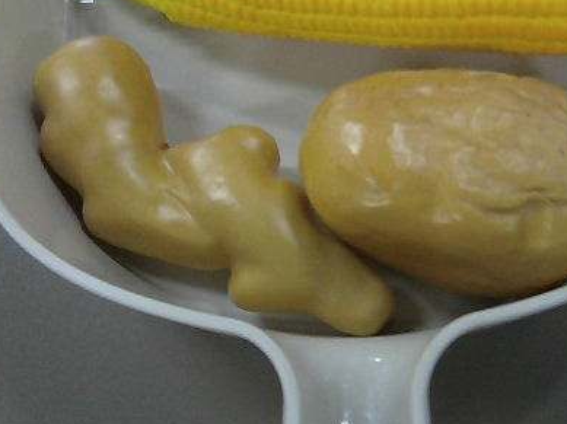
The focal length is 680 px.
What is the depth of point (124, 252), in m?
0.209
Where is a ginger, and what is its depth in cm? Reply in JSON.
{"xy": [200, 204], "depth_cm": 18.8}
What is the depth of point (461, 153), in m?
0.168
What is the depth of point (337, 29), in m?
0.203
